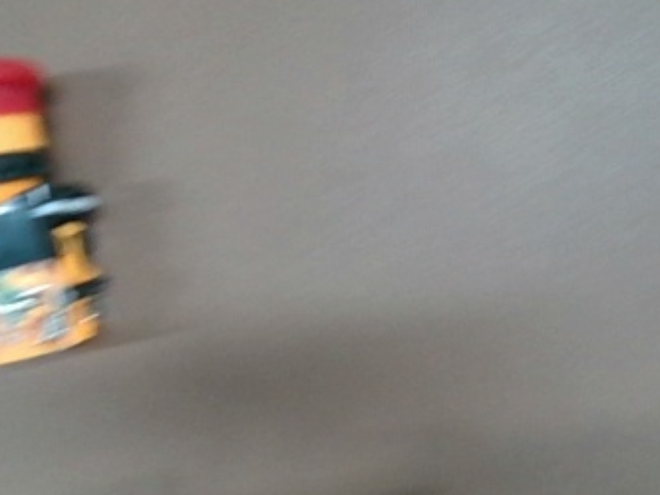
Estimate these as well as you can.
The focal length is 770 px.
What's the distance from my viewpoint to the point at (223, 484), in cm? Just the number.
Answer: 21.8
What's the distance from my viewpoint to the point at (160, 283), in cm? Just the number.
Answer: 21.8
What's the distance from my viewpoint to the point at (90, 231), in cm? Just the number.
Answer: 21.9
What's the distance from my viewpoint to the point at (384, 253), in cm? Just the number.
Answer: 21.0
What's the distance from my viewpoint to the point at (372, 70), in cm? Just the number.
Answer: 20.9
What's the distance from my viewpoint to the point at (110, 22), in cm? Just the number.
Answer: 21.9
